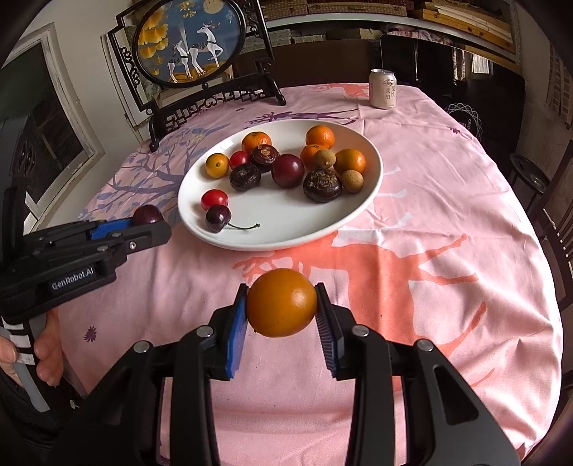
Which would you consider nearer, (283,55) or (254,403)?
(254,403)

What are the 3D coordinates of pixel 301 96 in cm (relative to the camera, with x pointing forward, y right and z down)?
(52.5, 5.1, -38.2)

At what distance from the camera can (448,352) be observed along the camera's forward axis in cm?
11.7

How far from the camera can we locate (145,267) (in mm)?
233

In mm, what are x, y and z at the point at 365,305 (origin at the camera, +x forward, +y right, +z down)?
(163, 66, 57)

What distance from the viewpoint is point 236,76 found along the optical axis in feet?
3.46

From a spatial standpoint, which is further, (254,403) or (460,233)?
(460,233)

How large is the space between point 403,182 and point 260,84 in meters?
0.49

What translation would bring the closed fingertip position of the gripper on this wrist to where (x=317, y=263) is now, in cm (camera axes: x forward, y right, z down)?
(6.9, 3.0, -1.0)

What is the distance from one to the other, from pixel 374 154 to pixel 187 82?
1.719ft

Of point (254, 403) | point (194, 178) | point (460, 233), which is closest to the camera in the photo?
point (254, 403)

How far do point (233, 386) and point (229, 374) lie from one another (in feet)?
0.34

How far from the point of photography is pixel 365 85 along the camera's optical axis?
1.757ft

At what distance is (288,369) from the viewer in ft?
0.47

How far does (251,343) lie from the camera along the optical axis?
162 millimetres

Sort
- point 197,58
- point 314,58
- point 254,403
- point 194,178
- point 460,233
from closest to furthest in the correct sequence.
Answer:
1. point 254,403
2. point 460,233
3. point 194,178
4. point 197,58
5. point 314,58

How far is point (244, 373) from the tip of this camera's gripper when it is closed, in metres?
0.08

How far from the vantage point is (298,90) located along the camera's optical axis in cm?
56.6

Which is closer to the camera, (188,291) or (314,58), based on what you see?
(188,291)

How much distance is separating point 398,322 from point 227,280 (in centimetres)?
15.6

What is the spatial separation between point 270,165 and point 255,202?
0.06 m

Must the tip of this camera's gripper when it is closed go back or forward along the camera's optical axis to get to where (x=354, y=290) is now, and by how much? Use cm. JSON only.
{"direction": "forward", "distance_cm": 4.4}

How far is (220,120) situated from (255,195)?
1.189 ft

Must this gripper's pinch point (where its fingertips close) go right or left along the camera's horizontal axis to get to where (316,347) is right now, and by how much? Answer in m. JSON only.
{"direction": "right", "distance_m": 0.024}

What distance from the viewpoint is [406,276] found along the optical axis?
0.17 m

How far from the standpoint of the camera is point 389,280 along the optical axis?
0.557ft

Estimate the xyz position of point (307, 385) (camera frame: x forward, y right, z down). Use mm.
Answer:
(133, 17, 110)
